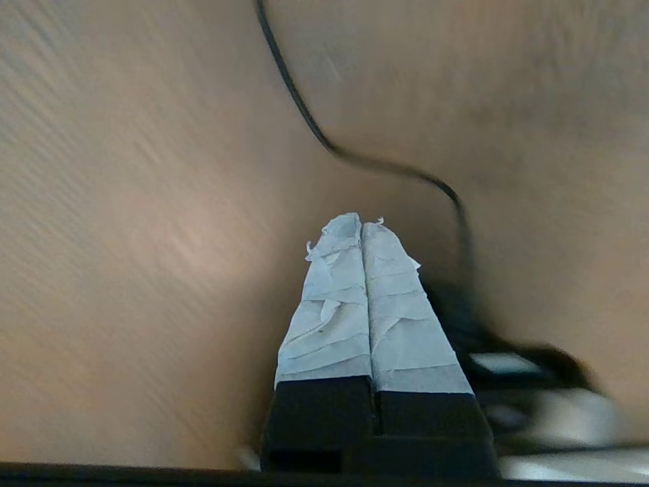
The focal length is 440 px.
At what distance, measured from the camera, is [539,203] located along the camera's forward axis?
0.689 metres

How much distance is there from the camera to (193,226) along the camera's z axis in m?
0.575

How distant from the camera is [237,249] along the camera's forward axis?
60.7cm

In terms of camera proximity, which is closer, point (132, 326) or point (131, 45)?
point (131, 45)

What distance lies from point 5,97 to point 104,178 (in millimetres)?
123

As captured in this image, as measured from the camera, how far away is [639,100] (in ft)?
2.089

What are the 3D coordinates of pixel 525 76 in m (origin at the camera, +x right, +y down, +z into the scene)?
(0.264, -0.218, 0.579)

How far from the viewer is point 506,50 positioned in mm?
555

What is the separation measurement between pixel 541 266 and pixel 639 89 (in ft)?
0.981

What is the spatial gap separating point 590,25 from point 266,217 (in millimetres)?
485

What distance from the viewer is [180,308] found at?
631 millimetres

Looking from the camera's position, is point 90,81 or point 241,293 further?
point 241,293

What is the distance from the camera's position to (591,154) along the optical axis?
2.188 feet

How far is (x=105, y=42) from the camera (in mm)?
450

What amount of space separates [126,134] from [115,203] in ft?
0.288

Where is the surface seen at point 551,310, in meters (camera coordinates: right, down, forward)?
(0.425, 0.126, 0.821)

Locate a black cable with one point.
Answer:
[315, 129]
